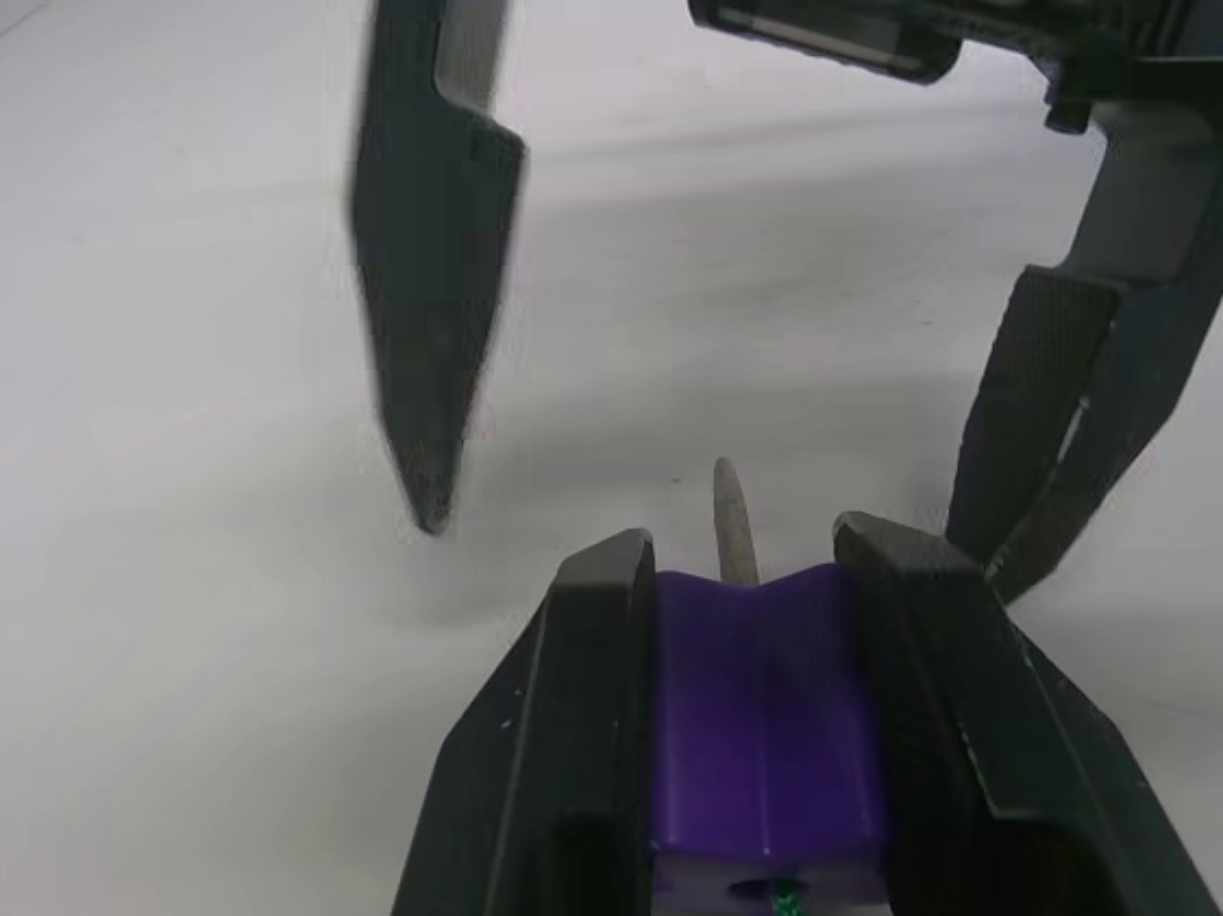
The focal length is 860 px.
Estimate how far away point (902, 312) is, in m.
0.17
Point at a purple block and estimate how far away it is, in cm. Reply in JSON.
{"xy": [764, 795], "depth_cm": 7.3}
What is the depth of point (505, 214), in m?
0.10
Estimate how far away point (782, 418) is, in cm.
15.3
